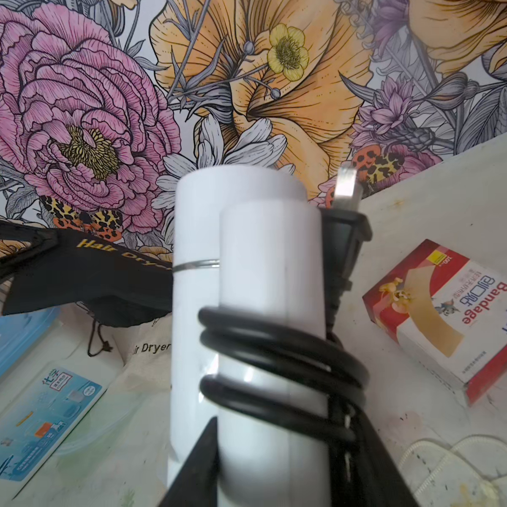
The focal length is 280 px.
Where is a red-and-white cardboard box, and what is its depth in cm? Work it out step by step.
Location: (466, 321)
Opposite edges: (414, 357), (494, 271)
Size in pixels = sqrt((494 - 414)^2 + (357 - 271)^2) = 117 px
True size ≈ 11.0 cm
Distance from the camera = focal length * true size / size in pixels = 280 * 11.0 / 117 = 26.3 cm
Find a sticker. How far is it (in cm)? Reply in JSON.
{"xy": [35, 423], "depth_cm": 47.3}
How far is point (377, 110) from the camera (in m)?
0.46
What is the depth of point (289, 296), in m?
0.07
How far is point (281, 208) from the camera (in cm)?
7.6
